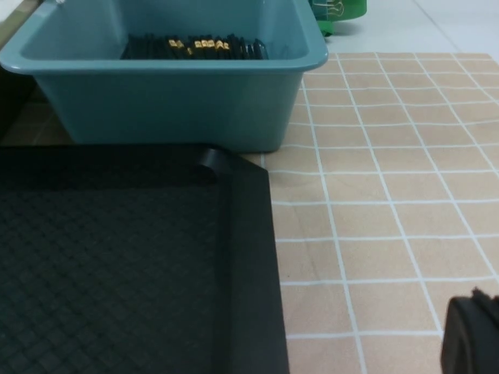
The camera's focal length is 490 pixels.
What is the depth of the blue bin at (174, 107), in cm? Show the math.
True span ≈ 17.9 cm
Opposite edges: (33, 76), (301, 76)
Apparent span = 301 − 33 = 268 px
Distance = focal length × true span / apparent span = 490 × 17.9 / 268 = 32.7 cm
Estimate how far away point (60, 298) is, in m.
0.27
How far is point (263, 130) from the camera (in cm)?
38.9
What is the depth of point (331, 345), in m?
0.26
